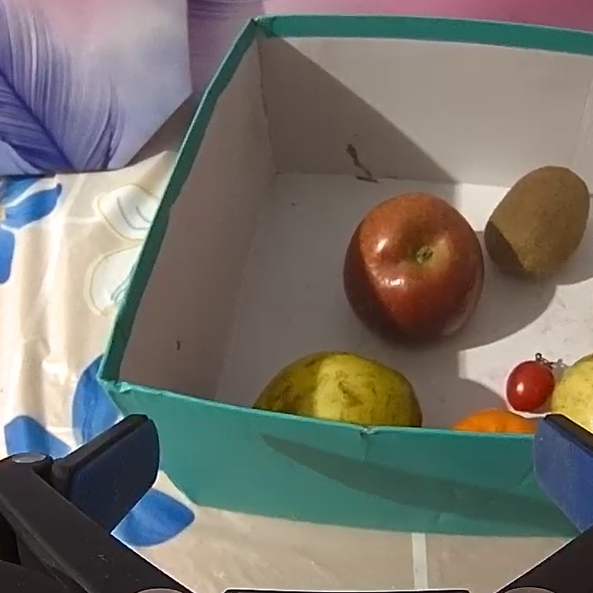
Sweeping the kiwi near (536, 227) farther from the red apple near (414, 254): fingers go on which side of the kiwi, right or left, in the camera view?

Left.

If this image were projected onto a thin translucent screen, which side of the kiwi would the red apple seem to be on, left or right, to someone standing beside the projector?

Left.

